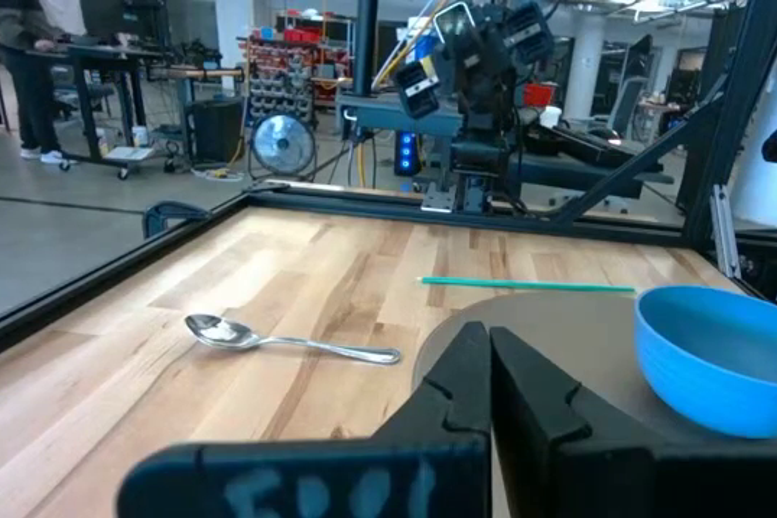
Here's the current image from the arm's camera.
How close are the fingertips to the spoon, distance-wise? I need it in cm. 32.0
